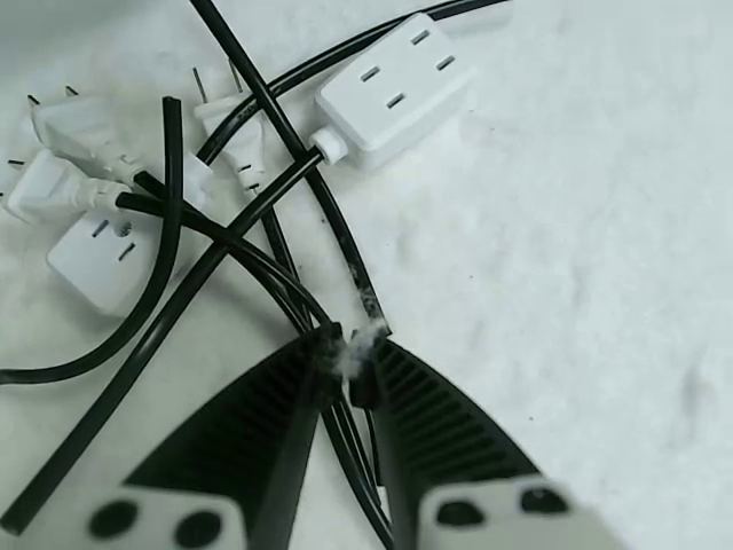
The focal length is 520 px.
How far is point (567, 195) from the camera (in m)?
0.180
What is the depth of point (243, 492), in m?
0.082
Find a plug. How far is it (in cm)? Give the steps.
Position in the image: (408, 80)
Edge pixels: (322, 150), (453, 46)
Size in pixels = √((453 - 322)² + (150 - 46)²) = 167 px
True size ≈ 5.4 cm
Depth = focal length · true size / size in pixels = 520 · 5.4 / 167 = 16.8 cm
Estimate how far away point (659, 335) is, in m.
0.170
